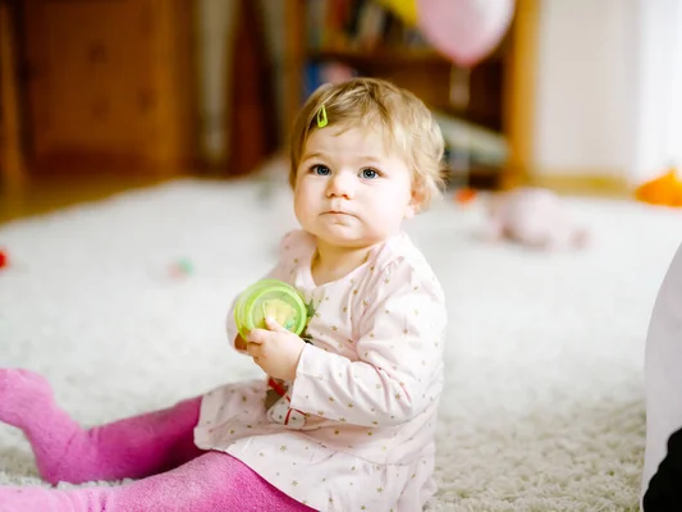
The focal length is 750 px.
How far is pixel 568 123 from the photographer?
327 cm

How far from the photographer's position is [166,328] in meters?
1.34

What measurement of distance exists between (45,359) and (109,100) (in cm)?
259

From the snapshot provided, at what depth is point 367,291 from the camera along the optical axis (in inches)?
28.9

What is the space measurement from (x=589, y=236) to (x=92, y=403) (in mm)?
1486

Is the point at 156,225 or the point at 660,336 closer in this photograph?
the point at 660,336

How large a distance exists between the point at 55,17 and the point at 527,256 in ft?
8.50

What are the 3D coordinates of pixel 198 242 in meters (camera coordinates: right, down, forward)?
(-0.39, -0.04, 2.06)

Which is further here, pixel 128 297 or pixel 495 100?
pixel 495 100

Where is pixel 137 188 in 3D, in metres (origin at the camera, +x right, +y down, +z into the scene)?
(-0.83, -0.27, 3.07)

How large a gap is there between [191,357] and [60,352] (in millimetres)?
211

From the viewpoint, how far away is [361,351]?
70 centimetres

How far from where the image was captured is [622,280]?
1.71 metres

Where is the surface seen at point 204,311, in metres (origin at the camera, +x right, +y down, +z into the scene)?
(-0.26, 0.11, 1.45)

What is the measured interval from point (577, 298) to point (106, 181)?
92.9 inches

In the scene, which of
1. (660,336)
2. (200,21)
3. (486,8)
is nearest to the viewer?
(660,336)

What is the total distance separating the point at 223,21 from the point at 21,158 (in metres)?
1.14

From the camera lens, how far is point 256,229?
226cm

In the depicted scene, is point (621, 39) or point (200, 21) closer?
point (621, 39)

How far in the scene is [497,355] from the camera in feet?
4.03

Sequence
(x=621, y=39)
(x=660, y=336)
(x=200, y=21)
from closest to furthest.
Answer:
(x=660, y=336)
(x=621, y=39)
(x=200, y=21)

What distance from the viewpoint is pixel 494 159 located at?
3.02 m

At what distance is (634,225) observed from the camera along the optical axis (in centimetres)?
233
